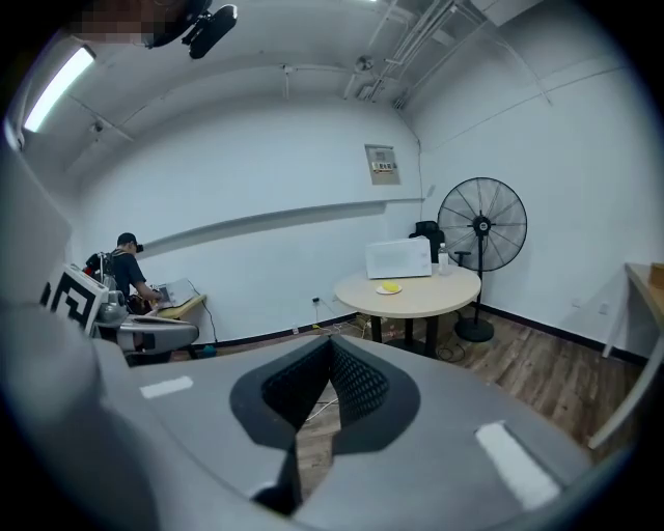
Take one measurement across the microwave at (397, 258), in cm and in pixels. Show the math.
Real size: about 44.3 cm
Edge pixels: (367, 260), (430, 256)
Apparent size = sqrt((430 - 367)^2 + (260 - 256)^2) = 63 px
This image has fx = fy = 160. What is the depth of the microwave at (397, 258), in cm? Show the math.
Depth = focal length * real size / apparent size = 160 * 44.3 / 63 = 112.5 cm
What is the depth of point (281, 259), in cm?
174.9
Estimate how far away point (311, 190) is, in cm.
162.6
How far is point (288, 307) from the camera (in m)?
1.80
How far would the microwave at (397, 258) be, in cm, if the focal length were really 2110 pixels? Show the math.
Depth = focal length * real size / apparent size = 2110 * 44.3 / 63 = 1483.7 cm
